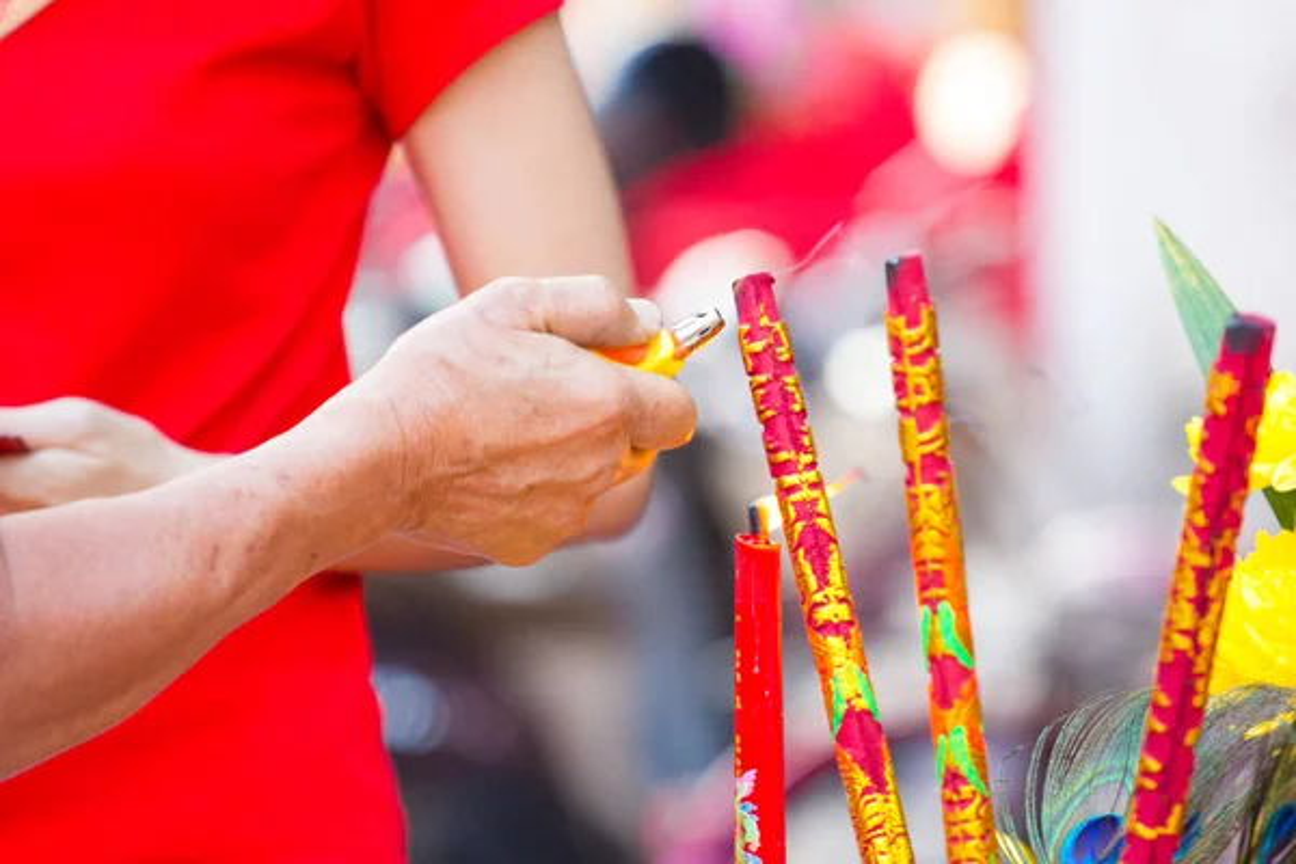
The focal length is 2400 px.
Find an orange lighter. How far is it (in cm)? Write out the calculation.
Location: (670, 344)
Edge pixels: (614, 361), (722, 322)
Apparent span = sqrt((722 - 614)^2 + (361 - 322)^2) = 115 px
Real span: about 3.2 cm
Depth = focal length * real span / apparent span = 2400 * 3.2 / 115 = 66.8 cm
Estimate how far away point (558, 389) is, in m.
0.654
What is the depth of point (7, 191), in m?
0.705
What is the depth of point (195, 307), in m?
0.740
